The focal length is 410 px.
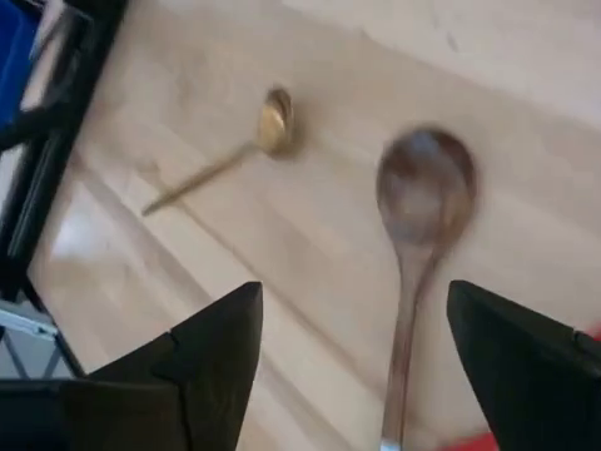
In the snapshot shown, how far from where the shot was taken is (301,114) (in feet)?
0.996

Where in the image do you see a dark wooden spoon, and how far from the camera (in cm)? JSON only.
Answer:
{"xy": [421, 199], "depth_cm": 22.4}

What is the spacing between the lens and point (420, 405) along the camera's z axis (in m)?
0.239

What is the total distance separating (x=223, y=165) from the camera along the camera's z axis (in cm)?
34.5

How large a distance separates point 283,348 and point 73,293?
298mm

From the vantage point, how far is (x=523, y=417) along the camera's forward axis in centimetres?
7.2

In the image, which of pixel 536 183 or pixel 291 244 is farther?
pixel 291 244

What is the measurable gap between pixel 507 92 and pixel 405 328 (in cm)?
15.0

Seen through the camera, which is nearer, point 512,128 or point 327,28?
point 512,128

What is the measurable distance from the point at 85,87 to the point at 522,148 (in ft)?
1.468

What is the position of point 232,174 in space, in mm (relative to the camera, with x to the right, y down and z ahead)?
(-56, -42, 338)

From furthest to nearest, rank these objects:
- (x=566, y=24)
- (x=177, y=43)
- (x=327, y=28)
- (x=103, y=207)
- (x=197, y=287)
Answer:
1. (x=103, y=207)
2. (x=177, y=43)
3. (x=197, y=287)
4. (x=327, y=28)
5. (x=566, y=24)

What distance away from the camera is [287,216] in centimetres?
30.4

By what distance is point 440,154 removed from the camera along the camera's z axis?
219 millimetres

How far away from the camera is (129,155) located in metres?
0.421

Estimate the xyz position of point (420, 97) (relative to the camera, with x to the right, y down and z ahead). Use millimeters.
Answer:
(76, -81, 253)

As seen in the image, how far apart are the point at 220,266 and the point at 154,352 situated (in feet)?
0.904

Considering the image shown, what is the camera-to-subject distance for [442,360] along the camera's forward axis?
0.234 metres
